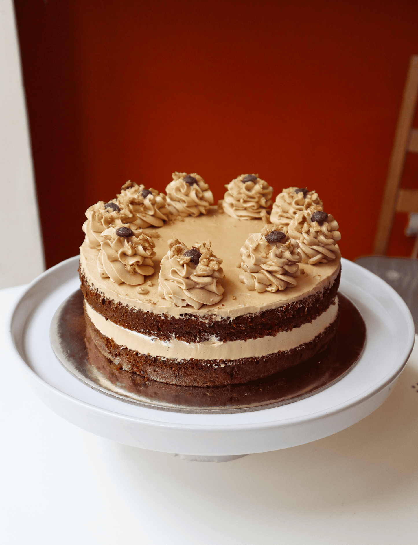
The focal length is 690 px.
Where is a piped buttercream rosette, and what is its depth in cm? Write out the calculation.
Location: (190, 275)
Edge pixels: (168, 241), (210, 304)
Apparent size = sqrt((210 - 168)^2 + (304 - 241)^2) = 76 px
Actual size: about 5.6 cm
Depth = focal length * actual size / apparent size = 690 * 5.6 / 76 = 50.8 cm
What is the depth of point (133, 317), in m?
0.526
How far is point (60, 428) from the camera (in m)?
0.561
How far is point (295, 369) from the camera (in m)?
0.549
